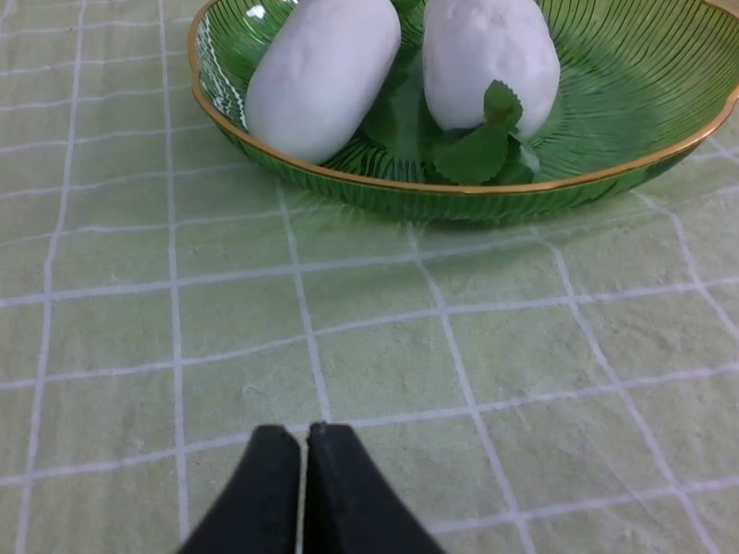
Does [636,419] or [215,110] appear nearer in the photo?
[636,419]

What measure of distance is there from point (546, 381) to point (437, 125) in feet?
0.447

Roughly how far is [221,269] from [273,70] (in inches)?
3.40

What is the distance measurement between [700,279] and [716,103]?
83 mm

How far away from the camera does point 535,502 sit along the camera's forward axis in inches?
9.87

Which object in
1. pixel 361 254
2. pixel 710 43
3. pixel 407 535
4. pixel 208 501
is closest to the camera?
pixel 407 535

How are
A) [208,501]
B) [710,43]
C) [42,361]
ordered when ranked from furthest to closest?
[710,43] > [42,361] > [208,501]

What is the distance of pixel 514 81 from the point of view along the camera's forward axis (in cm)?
34.5

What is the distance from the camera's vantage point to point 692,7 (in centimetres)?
41.3

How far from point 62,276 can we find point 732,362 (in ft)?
0.797

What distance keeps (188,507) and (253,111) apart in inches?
6.59

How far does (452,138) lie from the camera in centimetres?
36.6

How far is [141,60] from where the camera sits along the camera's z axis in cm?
45.0

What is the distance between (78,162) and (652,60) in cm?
28.0

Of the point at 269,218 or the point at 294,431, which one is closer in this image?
the point at 294,431

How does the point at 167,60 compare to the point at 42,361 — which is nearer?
the point at 42,361

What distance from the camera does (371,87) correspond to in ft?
1.210

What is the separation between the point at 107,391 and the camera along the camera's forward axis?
278mm

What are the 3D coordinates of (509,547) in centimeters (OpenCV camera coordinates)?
(3.9, 7.6, 24.0)

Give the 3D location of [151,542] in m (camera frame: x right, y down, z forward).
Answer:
(-0.063, 0.077, 0.238)

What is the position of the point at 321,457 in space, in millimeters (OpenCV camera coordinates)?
(-6, 22, 103)

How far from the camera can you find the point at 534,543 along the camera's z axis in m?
0.241

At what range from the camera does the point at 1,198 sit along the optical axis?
1.176 feet
